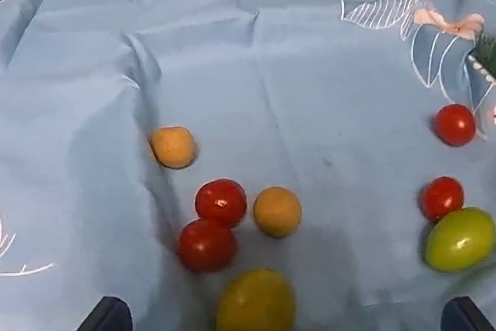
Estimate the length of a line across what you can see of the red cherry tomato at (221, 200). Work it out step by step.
Actual size ≈ 2.8 cm
Endpoints: (197, 192), (246, 209)
Size in the image = sqrt((246 - 197)^2 + (209 - 192)^2) = 52 px
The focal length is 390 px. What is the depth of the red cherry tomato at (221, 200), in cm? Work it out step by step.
Depth = focal length * actual size / size in the image = 390 * 2.8 / 52 = 21.0 cm
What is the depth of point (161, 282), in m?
0.15
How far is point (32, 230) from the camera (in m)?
0.19
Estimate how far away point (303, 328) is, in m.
0.18
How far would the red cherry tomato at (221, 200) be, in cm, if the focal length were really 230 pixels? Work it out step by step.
Depth = focal length * actual size / size in the image = 230 * 2.8 / 52 = 12.4 cm
